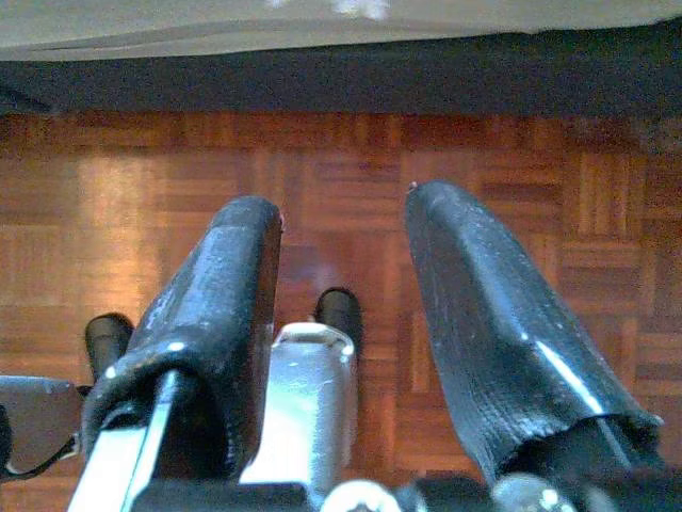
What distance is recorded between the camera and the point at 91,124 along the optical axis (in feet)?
2.189

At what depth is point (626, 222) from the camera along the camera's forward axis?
2.201 ft

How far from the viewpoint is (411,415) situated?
26.53 inches

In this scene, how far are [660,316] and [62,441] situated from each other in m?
0.832

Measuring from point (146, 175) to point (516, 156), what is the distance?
580mm

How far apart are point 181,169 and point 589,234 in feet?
2.140

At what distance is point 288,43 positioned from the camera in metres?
0.411

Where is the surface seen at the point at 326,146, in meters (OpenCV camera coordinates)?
(-0.015, -0.161, 0.667)

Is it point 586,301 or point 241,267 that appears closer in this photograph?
point 241,267

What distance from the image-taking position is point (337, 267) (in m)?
0.672

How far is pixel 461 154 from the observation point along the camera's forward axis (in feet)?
2.192

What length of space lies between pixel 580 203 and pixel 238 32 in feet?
1.862

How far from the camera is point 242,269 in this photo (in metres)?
0.065

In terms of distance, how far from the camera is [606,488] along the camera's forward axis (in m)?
0.052

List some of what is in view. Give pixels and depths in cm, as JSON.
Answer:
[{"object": "floor", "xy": [319, 160], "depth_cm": 66.9}]

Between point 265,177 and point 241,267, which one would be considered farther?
point 265,177

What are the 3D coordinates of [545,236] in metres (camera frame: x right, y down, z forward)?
(0.332, -0.022, 0.676)
